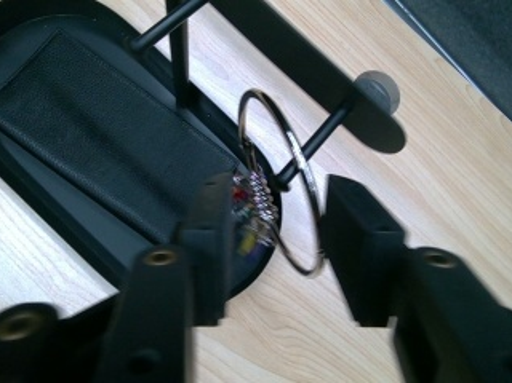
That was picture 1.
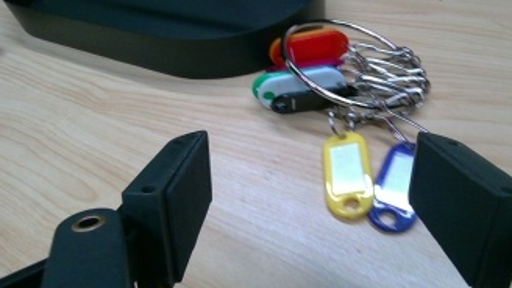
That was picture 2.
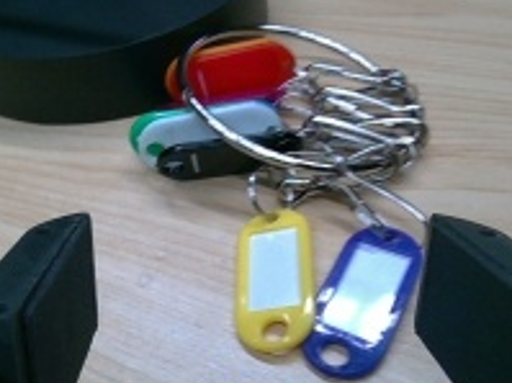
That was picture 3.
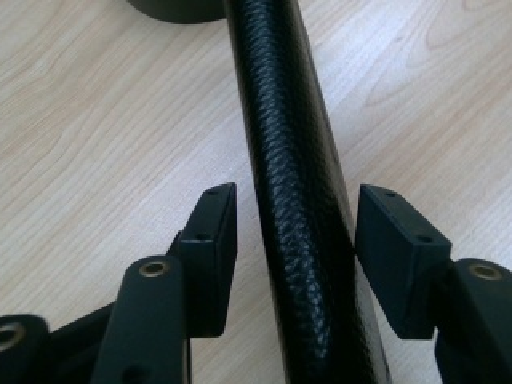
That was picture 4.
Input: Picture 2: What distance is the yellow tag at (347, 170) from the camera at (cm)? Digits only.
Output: 15.4
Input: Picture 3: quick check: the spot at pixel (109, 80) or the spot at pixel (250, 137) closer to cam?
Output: spot at pixel (250, 137)
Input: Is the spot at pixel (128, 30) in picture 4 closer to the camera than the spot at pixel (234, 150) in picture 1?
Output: yes
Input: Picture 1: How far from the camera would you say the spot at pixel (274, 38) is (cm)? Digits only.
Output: 13.5
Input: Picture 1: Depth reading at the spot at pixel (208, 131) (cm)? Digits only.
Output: 30.7
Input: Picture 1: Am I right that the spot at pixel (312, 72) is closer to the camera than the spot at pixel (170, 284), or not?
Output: no
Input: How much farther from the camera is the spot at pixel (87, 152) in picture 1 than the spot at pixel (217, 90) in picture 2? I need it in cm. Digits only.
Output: 5.6
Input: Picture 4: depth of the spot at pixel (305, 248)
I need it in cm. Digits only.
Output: 8.3
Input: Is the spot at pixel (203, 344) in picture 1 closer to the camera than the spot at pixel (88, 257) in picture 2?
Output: no
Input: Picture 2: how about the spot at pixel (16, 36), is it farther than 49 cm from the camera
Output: no
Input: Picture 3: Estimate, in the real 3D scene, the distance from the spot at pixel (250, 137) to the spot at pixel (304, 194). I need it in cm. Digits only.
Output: 2.5
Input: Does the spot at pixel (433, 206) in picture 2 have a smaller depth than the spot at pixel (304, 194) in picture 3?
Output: yes
